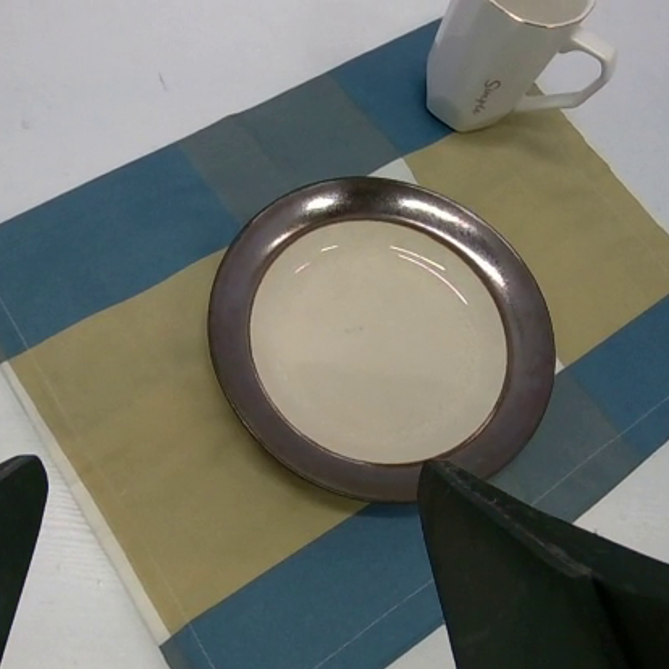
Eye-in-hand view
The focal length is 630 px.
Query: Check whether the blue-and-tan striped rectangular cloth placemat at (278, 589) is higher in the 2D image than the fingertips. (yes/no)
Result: No.
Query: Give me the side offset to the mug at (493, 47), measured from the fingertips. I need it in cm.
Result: 15.8 cm right, more or less.
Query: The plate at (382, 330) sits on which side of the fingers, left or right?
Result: Right!
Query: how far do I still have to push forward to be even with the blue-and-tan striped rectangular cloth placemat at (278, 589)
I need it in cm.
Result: About 6.6 cm along the axis.
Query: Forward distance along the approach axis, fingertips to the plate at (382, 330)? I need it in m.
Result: 0.217 m ahead.
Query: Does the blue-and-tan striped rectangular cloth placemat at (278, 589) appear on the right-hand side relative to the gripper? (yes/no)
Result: Yes.
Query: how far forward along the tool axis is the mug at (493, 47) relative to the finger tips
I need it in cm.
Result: Around 35.1 cm forward.
